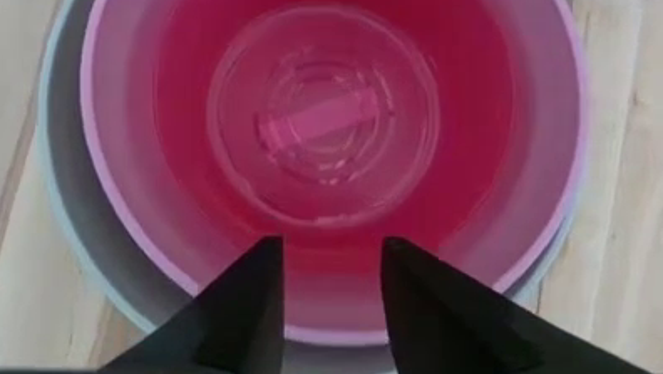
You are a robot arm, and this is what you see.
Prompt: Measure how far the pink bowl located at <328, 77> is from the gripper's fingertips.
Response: About 0.127 meters.

